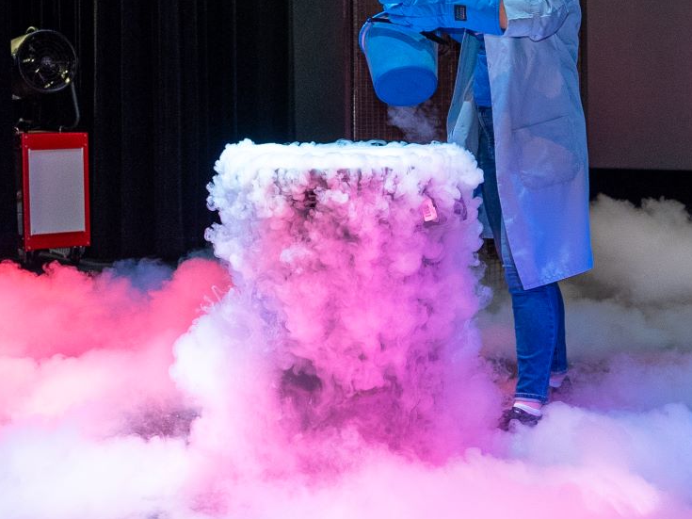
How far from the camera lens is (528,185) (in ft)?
7.93

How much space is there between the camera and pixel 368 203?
205cm

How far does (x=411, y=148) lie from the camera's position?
2112 mm

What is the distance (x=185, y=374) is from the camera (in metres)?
2.37

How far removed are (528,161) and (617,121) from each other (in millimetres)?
3410

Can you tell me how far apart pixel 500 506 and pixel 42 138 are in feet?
10.1

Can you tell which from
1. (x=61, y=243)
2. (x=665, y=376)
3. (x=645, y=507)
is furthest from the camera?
(x=61, y=243)

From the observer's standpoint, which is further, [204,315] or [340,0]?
[340,0]

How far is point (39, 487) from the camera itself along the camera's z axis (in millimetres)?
2168

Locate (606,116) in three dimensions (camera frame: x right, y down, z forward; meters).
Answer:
(1.32, -0.72, 5.67)

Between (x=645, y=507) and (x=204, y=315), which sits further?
(x=204, y=315)

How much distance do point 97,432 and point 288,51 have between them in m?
2.80

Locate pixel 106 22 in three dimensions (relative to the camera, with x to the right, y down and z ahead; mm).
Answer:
(-993, -995, 4800)

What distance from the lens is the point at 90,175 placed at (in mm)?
4965

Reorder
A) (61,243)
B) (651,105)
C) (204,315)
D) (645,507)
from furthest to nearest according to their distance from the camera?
(651,105) > (61,243) > (204,315) > (645,507)

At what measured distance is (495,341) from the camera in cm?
331

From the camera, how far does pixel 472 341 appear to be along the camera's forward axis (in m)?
2.22

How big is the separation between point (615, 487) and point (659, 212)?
286 centimetres

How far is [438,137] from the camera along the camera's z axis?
5.06 meters

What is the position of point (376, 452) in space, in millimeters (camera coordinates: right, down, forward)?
(59, 343, 2132)

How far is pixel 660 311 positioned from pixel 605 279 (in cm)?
57

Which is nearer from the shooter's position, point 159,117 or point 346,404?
point 346,404

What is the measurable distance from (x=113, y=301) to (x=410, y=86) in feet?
6.19
